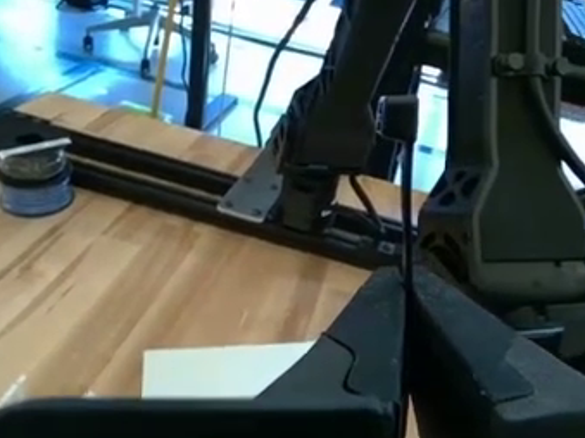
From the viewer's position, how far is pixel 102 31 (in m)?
3.364

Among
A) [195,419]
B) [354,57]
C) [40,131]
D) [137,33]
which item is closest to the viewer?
[195,419]

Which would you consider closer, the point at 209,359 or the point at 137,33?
the point at 209,359

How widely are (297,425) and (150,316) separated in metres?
0.480

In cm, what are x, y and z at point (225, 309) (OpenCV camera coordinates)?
(-5.9, 8.1, 51.4)

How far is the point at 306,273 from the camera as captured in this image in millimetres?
570

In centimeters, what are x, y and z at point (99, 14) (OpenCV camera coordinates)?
(-119.9, -128.0, 354.6)

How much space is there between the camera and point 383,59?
15.60 inches

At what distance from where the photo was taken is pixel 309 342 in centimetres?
48.8

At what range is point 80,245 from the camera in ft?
1.831

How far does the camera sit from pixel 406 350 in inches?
3.22

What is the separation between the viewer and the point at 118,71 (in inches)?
121.36

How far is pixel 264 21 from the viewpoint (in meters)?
3.181

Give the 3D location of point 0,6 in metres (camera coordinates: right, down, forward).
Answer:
(-1.794, -1.321, 3.549)

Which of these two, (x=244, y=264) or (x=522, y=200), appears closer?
(x=522, y=200)

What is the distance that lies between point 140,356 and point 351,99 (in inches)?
10.38

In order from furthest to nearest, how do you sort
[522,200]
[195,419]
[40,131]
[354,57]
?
[40,131] → [354,57] → [522,200] → [195,419]

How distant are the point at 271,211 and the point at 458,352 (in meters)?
0.539

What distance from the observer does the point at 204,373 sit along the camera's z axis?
44.5 centimetres

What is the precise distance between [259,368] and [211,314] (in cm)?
7.5

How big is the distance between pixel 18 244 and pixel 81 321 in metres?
0.124

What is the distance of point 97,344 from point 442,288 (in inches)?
16.64

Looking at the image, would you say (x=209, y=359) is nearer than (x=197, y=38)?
Yes
